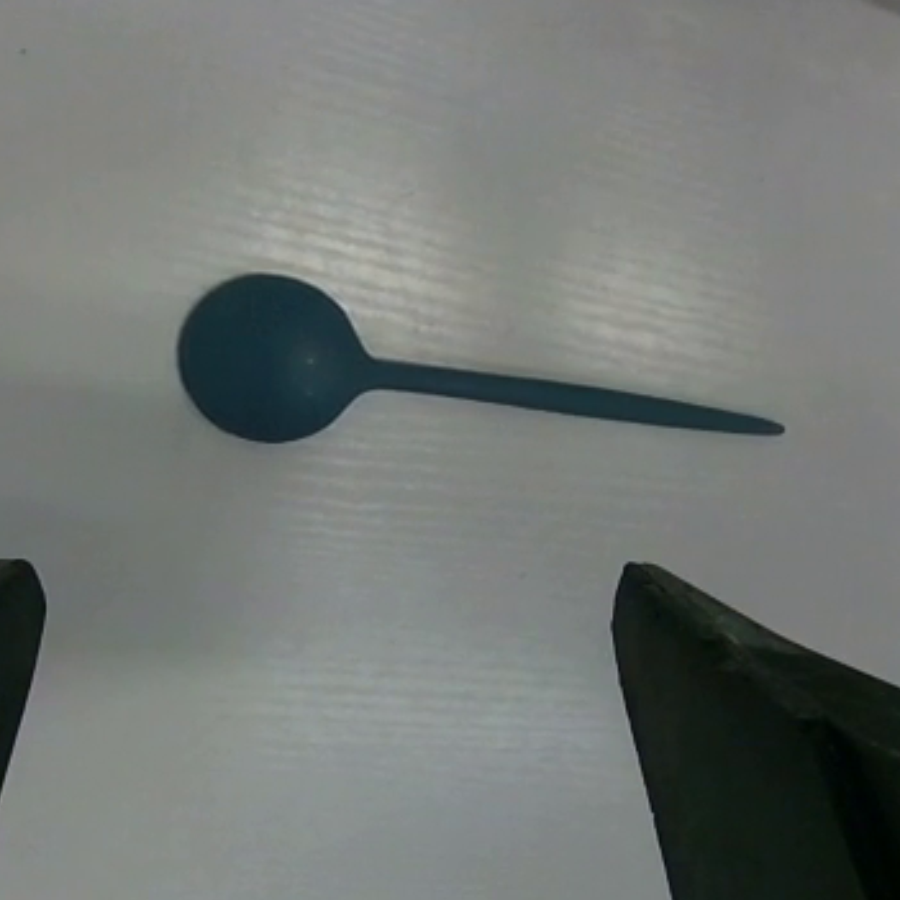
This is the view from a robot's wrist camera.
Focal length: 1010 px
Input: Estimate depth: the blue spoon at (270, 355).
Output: Approximately 24.8 cm.
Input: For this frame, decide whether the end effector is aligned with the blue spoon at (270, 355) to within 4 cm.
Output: no
